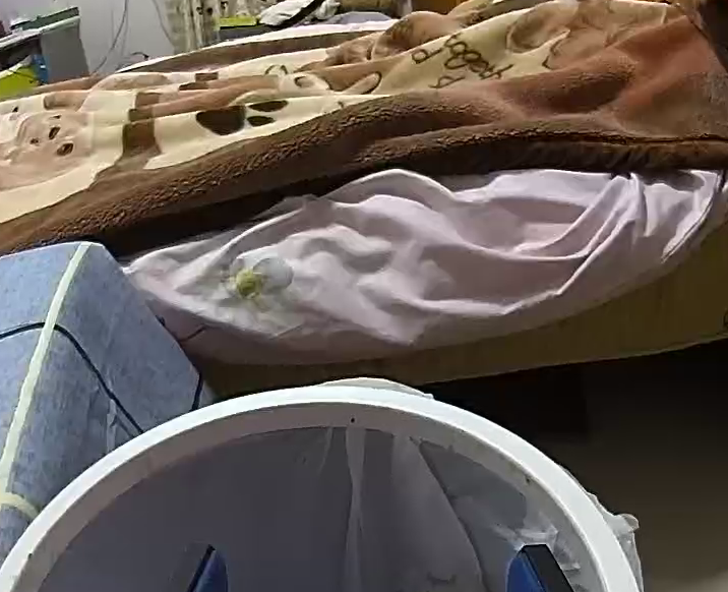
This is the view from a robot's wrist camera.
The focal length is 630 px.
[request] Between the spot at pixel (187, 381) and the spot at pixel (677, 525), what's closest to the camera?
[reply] the spot at pixel (187, 381)
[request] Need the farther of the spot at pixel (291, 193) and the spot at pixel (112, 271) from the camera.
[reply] the spot at pixel (291, 193)
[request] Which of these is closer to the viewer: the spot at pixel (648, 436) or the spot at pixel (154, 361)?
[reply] the spot at pixel (154, 361)
